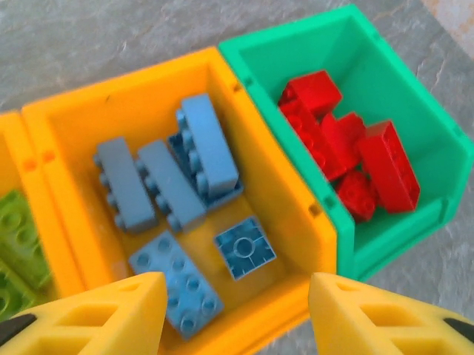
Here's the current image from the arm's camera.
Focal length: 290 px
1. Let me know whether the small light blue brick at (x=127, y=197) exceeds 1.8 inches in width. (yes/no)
no
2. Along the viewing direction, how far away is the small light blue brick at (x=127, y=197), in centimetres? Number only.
19.0
